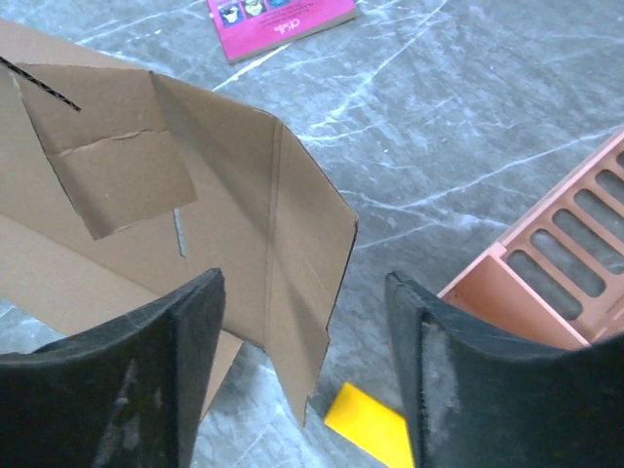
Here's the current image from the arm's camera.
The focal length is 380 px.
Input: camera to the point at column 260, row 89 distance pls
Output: 346 millimeters
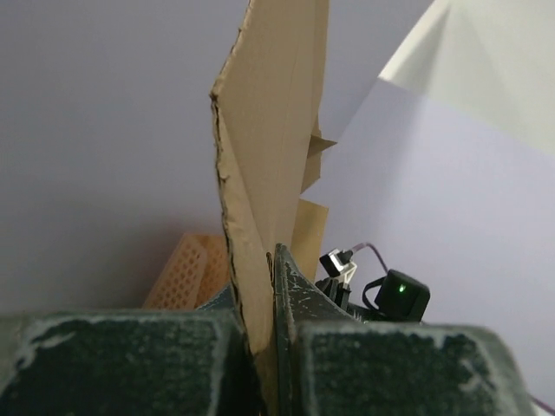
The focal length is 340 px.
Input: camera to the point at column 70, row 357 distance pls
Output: 32 millimeters
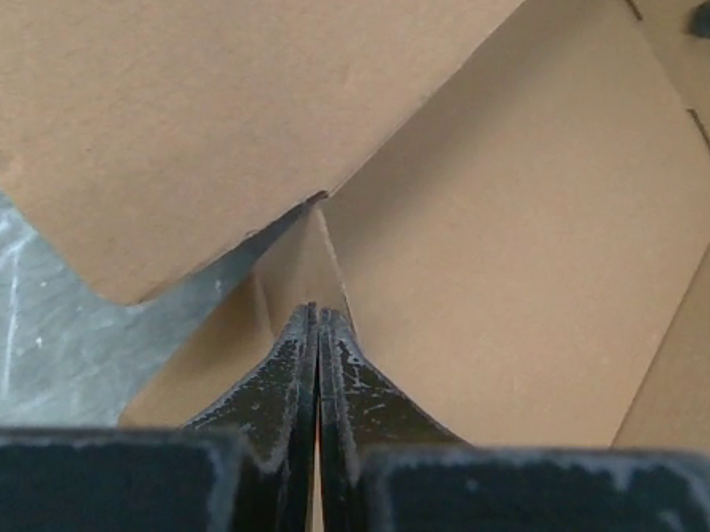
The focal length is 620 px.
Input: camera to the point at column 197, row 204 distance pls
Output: 125 millimeters
